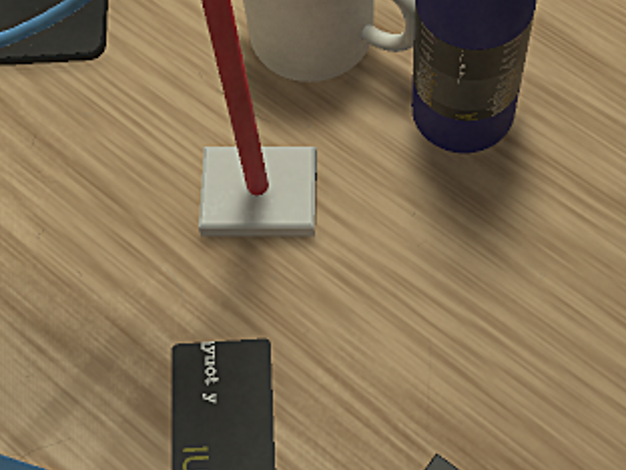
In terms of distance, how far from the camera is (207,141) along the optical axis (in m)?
0.73

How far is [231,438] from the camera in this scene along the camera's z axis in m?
0.66

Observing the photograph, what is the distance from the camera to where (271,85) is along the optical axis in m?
0.74

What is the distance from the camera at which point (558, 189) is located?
2.311 feet

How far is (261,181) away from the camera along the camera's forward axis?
683mm
